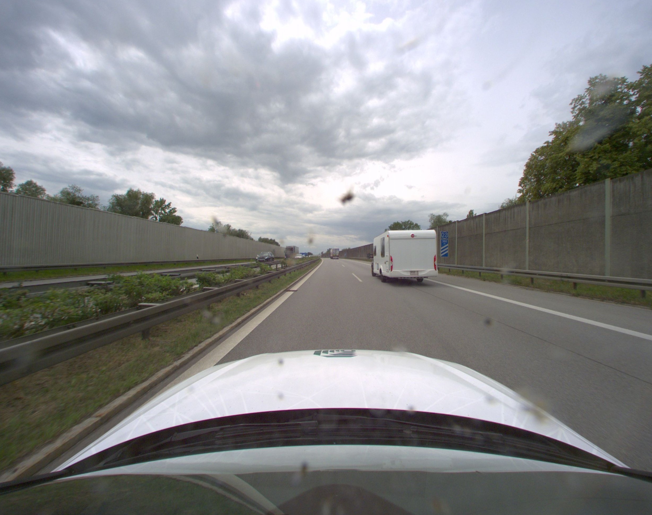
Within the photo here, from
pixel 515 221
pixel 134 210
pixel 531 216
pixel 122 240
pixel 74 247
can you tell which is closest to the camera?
pixel 531 216

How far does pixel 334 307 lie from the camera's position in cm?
732

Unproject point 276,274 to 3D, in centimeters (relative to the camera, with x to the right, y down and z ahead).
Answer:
(-229, 78, 1199)

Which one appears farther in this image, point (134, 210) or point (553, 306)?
point (134, 210)

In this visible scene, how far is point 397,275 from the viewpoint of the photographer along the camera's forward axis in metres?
10.8

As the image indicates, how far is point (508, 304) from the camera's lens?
7.21m

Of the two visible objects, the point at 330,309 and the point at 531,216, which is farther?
the point at 531,216

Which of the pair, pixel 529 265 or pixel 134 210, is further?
pixel 134 210

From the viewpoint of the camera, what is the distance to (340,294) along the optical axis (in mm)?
9586

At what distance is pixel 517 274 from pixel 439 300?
253 inches

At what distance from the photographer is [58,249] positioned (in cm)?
1666

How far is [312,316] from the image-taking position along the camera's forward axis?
636 cm

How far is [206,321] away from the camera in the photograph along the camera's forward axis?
5352 millimetres

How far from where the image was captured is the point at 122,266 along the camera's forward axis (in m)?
20.1

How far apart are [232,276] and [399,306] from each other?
5.66 m

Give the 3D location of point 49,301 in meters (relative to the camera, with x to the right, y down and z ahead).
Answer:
(-3.32, 0.52, 3.16)

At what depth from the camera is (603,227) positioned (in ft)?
32.0

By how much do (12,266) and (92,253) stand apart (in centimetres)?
468

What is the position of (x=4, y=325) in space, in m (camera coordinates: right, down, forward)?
(-3.37, 0.70, 2.77)

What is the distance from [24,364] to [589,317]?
9.20m

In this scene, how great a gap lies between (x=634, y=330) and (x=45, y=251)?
2549cm

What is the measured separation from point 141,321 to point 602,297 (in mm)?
12159

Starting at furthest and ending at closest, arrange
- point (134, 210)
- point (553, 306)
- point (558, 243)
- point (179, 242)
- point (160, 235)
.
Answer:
point (134, 210), point (179, 242), point (160, 235), point (558, 243), point (553, 306)
